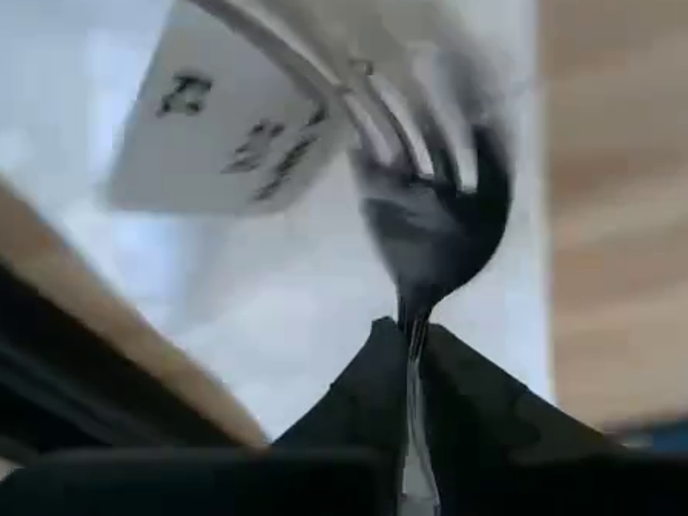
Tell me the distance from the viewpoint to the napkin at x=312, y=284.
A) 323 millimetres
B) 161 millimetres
B)

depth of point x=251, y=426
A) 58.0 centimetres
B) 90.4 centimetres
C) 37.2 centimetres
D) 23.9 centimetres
D)

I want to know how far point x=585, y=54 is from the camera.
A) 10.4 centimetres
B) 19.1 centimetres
A)

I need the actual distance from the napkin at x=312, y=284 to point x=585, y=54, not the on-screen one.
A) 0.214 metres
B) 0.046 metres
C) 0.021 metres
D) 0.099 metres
D)

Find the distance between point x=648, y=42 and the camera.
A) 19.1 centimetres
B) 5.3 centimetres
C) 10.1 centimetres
C)

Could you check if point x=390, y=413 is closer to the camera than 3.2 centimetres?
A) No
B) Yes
A)

